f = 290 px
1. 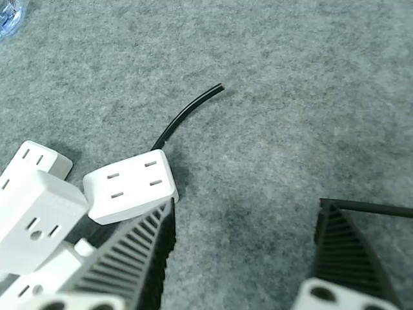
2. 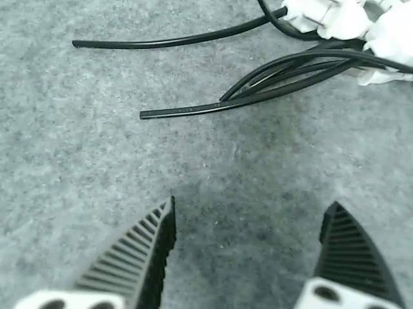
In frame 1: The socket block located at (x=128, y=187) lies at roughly 0.141 m from the camera.
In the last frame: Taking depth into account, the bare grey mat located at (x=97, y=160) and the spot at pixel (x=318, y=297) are 0.110 m apart.
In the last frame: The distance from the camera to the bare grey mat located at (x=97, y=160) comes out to 0.140 m.
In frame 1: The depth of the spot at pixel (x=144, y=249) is 0.093 m.
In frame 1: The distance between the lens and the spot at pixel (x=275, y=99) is 0.171 m.
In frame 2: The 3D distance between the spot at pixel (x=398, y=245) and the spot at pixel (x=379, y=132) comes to 0.054 m.
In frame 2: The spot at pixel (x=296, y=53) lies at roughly 0.145 m from the camera.
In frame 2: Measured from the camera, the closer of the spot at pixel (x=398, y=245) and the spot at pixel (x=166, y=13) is the spot at pixel (x=398, y=245).
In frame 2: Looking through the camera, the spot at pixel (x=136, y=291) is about 0.078 m away.
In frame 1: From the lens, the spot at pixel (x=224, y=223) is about 0.151 m away.
